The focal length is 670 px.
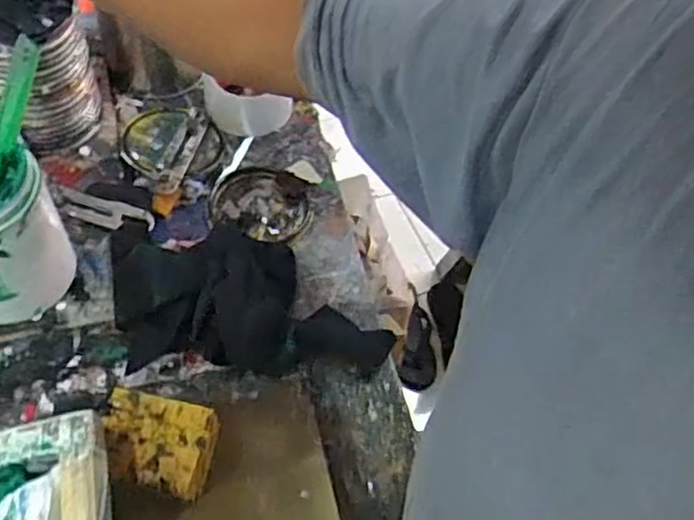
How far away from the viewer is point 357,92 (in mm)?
389

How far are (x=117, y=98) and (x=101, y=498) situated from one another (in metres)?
0.460

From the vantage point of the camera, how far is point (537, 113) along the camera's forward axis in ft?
0.921

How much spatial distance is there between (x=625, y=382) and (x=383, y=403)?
1.086 feet

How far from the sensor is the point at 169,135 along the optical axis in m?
0.690

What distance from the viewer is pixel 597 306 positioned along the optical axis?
266 mm

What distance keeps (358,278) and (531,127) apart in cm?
36.7

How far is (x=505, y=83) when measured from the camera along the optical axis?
0.298 meters

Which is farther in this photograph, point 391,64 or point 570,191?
point 391,64

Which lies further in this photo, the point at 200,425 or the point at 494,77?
the point at 200,425

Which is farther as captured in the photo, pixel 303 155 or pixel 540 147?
pixel 303 155

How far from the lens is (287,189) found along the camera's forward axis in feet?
2.237

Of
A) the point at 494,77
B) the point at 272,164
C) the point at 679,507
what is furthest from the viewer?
the point at 272,164

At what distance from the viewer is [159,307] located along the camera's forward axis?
56.2 centimetres

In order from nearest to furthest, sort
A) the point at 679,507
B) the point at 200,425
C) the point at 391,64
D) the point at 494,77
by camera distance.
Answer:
1. the point at 679,507
2. the point at 494,77
3. the point at 391,64
4. the point at 200,425

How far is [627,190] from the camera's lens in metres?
0.251

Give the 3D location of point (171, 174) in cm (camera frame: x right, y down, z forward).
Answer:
(-17.3, -8.5, 65.6)

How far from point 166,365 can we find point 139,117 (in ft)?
0.897

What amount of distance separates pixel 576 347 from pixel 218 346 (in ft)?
1.193

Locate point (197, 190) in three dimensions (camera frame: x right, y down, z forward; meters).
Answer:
(-0.149, -0.069, 0.659)

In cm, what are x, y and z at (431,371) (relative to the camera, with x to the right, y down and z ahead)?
(19.2, 25.5, 151.9)

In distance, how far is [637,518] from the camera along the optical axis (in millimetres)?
252

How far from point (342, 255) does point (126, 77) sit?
1.045ft
